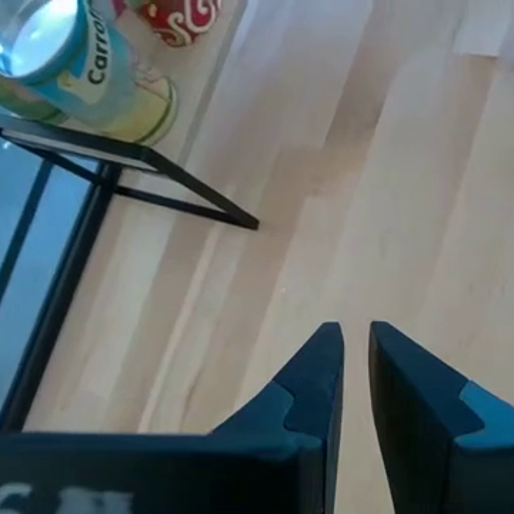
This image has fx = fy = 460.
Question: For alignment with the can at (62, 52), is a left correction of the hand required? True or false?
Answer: True

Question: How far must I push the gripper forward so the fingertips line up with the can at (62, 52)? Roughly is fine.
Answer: 8 inches

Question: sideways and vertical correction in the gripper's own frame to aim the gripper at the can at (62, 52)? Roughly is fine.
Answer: Left: 6 inches, up: 3 inches

